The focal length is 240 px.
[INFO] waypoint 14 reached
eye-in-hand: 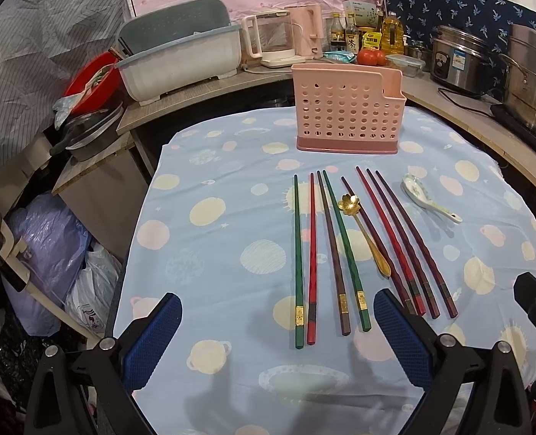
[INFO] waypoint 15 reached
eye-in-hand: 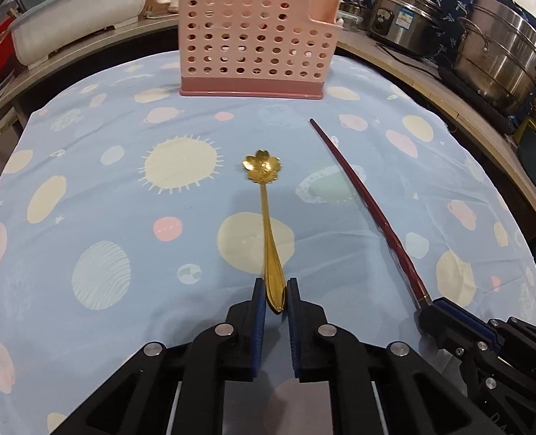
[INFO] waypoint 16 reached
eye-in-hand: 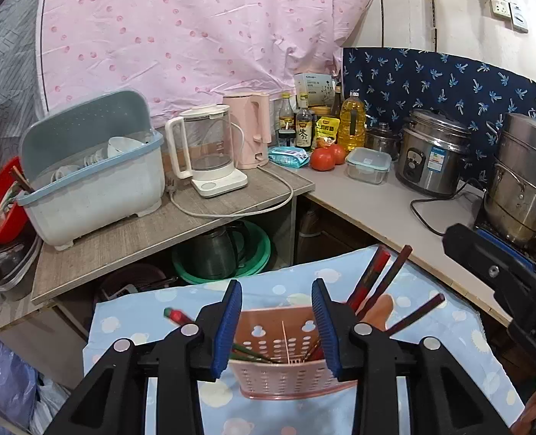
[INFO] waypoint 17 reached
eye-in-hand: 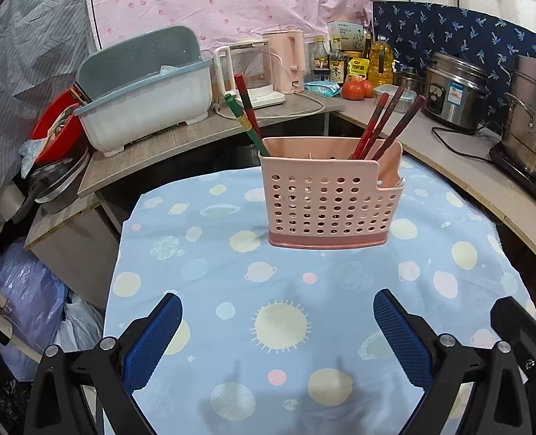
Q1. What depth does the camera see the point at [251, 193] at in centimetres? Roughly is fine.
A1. About 45 cm from the camera.

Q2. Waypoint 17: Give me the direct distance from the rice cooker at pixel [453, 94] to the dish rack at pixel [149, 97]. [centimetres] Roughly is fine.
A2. 91 cm

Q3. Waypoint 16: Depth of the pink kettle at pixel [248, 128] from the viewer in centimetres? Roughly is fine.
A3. Its depth is about 68 cm.

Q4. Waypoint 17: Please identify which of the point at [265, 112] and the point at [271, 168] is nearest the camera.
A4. It's the point at [271, 168].

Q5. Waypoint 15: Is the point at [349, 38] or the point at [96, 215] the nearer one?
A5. The point at [96, 215] sits closer.

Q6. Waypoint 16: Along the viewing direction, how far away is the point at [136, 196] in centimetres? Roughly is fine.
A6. Roughly 49 cm.

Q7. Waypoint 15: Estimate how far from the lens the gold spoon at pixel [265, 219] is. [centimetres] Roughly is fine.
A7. I'd estimate 16 cm.

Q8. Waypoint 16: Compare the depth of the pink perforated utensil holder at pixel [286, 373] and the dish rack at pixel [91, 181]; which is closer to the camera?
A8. The pink perforated utensil holder is closer to the camera.

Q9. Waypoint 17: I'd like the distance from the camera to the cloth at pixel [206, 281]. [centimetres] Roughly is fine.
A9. Roughly 31 cm.

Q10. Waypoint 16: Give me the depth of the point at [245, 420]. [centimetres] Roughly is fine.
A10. About 23 cm.

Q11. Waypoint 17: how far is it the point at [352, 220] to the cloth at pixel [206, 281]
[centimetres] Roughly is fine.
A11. About 22 cm.

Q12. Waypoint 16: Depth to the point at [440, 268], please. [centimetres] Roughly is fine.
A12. That's 40 cm.

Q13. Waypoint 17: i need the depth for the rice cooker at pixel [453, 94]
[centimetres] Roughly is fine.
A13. Roughly 51 cm from the viewpoint.

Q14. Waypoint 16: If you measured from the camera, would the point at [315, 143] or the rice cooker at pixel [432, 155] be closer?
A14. I'd say the rice cooker at pixel [432, 155].

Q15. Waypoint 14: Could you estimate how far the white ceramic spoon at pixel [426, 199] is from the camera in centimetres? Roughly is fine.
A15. The white ceramic spoon at pixel [426, 199] sits about 28 cm away.

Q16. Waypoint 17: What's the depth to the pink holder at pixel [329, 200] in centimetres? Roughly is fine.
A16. Its depth is about 28 cm.

